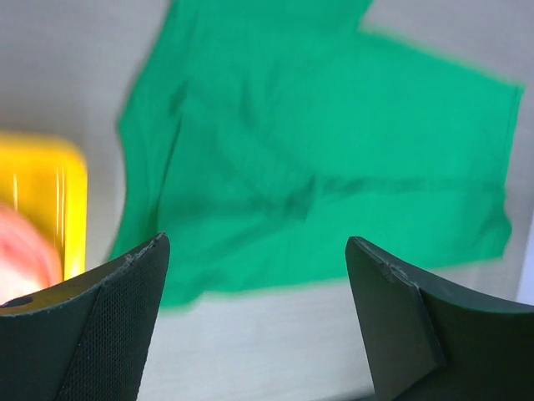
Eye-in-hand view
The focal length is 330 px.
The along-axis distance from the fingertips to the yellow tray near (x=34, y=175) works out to 9.6 centimetres.
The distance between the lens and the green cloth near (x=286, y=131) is 34.9 centimetres.
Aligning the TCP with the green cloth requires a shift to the right.
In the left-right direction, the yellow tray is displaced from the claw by 17.6 centimetres left.
